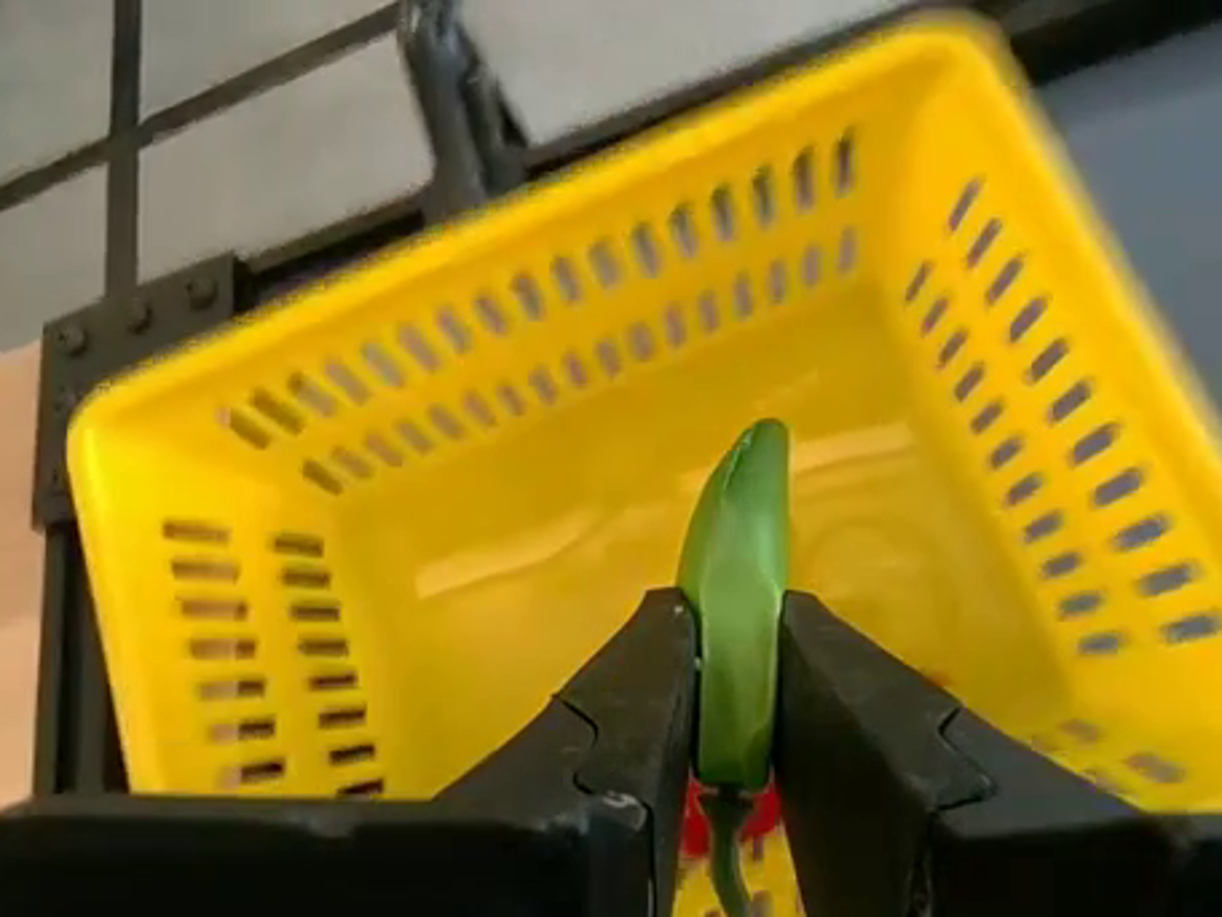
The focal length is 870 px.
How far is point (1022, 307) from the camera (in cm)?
12.9
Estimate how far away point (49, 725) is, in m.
0.200
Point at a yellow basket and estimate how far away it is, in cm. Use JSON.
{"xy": [389, 481], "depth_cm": 18.3}
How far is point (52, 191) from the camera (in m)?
1.581
